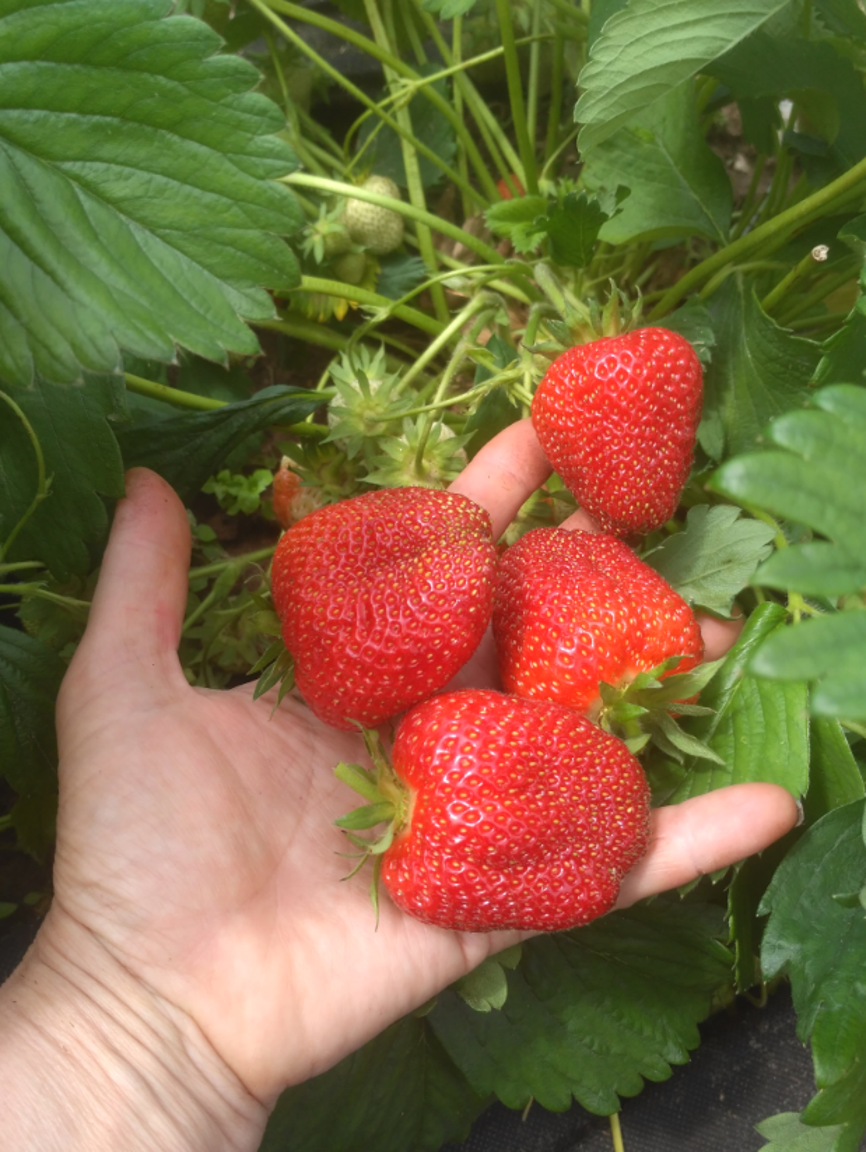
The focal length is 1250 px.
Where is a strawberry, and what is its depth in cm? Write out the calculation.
Pixel: (505, 815)
Edges: (337, 773), (648, 826)
Apparent size = sqrt((648 - 337)^2 + (826 - 773)^2) = 315 px
Real size: about 6.0 cm
Depth = focal length * real size / apparent size = 1250 * 6.0 / 315 = 23.8 cm
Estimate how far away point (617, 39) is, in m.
0.234
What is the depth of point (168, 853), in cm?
24.3
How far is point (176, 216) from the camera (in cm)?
21.9
